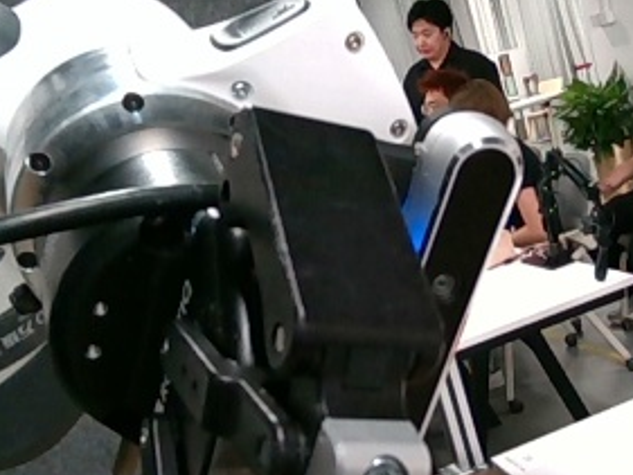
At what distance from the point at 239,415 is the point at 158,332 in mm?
73

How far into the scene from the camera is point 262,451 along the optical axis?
14.6 cm

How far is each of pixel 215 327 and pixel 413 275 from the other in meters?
0.05

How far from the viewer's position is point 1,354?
286mm

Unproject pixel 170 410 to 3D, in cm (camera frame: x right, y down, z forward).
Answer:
(-3.6, 4.4, 22.0)

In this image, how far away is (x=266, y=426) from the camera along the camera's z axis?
0.15 m

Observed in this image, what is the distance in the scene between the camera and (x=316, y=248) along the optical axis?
0.500ft

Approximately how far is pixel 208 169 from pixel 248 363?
78mm

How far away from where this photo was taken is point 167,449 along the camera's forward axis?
0.22 meters

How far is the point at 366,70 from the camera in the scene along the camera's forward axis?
0.27 metres

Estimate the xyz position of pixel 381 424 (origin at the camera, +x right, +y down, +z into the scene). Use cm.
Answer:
(1.1, 3.1, 14.2)

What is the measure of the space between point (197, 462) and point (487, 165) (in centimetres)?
9.5

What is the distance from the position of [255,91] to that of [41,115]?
0.192ft

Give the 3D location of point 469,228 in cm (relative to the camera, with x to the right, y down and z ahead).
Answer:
(3.5, -0.2, 19.9)

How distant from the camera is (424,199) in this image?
0.20 meters

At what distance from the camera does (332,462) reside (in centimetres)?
13.4

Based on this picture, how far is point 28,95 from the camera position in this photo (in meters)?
0.27

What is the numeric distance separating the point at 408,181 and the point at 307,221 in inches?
2.18
